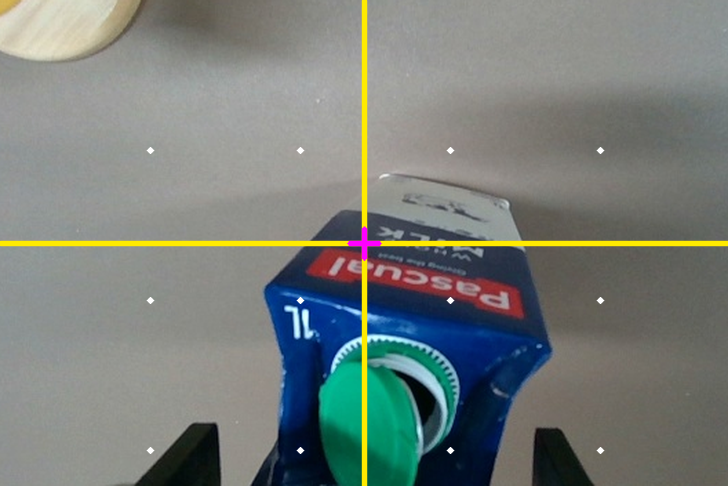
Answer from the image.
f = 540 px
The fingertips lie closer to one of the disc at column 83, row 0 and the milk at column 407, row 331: the milk.
